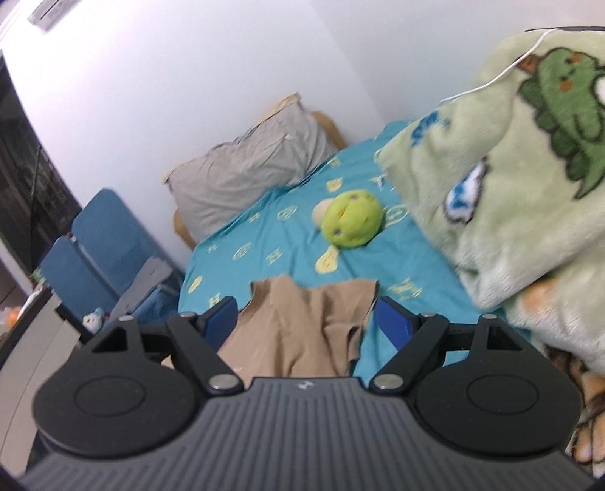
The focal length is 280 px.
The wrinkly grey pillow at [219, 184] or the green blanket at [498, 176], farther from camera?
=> The wrinkly grey pillow.
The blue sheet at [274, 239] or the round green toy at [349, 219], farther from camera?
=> The blue sheet.
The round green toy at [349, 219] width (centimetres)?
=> 14.3 centimetres.
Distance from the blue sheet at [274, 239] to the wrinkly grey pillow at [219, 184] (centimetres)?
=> 41.4 centimetres.
